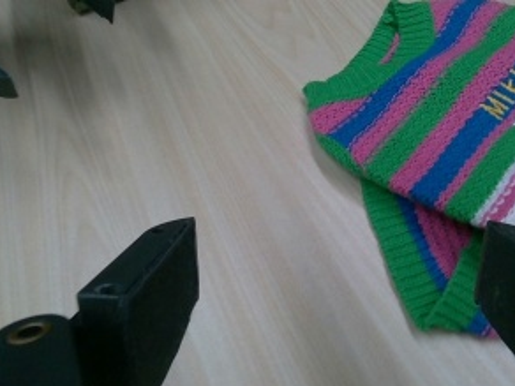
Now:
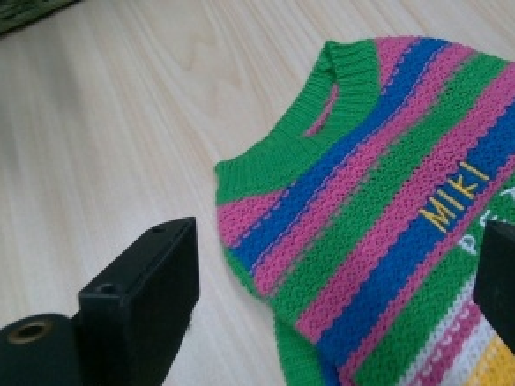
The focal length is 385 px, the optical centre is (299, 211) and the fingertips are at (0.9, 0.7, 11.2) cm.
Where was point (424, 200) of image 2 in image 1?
[483, 97]
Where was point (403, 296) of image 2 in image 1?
[476, 157]
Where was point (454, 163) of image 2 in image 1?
[505, 70]
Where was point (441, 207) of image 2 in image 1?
[497, 102]
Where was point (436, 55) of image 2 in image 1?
[479, 7]
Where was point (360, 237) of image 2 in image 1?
[434, 126]
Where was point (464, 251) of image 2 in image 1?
out of view
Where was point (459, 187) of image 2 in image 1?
[509, 88]
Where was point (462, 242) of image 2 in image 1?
out of view
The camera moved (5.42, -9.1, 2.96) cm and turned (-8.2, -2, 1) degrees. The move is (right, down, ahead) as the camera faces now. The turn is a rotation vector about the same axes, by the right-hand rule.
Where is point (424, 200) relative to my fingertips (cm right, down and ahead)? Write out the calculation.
Same point in image 1: (483, 97)
Lens distortion: small
Without the rotation = (483, 97) rotated by (8.2, 2, -1) degrees = (508, 28)
Parallax in y = 28 − 200 = -172 px
Pixels from centre = 28 − 211 = -183 px
Depth = (focal length × move down − pixels from centre × move ahead) ÷ parallax = (385 × (-9.1) − (-183) × 2.96) ÷ (-172) = (-3503.5 − (-541.68)) ÷ (-172) = -2961.82 ÷ (-172) = 17.2 cm
Right of the camera = (x − centre x) × depth ÷ focal length = (424 − 299) × 17.2 ÷ 385 = 5.6 cm
Down from the camera = (y − centre y) × depth ÷ focal length = (200 − 211) × 17.2 ÷ 385 = -0.5 cm
From the fingertips = (right, down, depth) − fingertips = (5.6, -0.5, 17.2) − (0.9, 0.7, 11.2) = (4.7, -1.2, 6.0) cm
Between the fingers? no
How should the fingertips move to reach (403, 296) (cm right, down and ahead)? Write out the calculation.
Same point in image 1: (476, 157)
Lens distortion: small
Without the rotation = (476, 157) rotated by (8.2, 2, -1) degrees = (497, 94)
Parallax in y = 94 − 296 = -202 px
Pixels from centre = 94 − 211 = -117 px
Depth = (focal length × move down − pixels from centre × move ahead) ÷ parallax = (385 × (-9.1) − (-117) × 2.96) ÷ (-202) = (-3503.5 − (-346.32)) ÷ (-202) = -3157.18 ÷ (-202) = 15.6 cm
Right of the camera = (x − centre x) × depth ÷ focal length = (403 − 299) × 15.6 ÷ 385 = 4.2 cm
Down from the camera = (y − centre y) × depth ÷ focal length = (296 − 211) × 15.6 ÷ 385 = 3.4 cm
From the fingertips = (right, down, depth) − fingertips = (4.2, 3.4, 15.6) − (0.9, 0.7, 11.2) = (3.3, 2.7, 4.4) cm
Between the fingers? no
